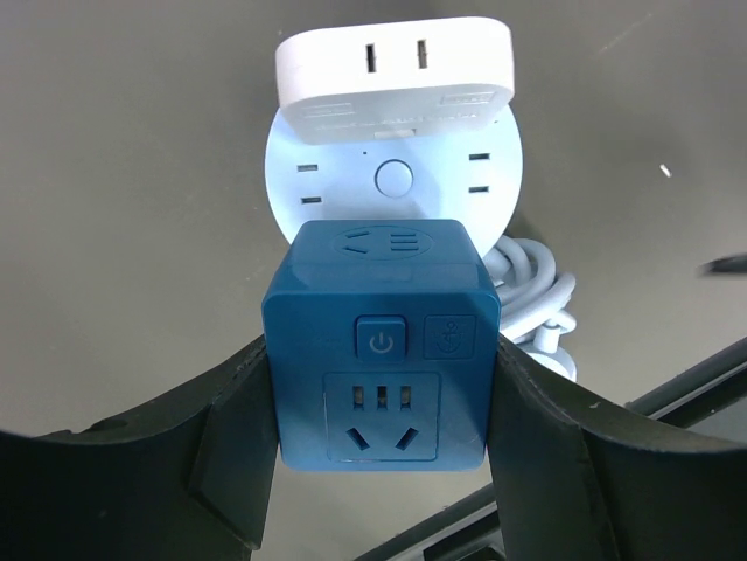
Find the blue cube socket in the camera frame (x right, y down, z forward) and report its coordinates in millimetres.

1, 7, 110

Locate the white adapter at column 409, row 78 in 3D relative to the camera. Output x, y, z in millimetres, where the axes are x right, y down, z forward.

7, -51, 114

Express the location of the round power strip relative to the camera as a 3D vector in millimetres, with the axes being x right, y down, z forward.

33, -41, 178

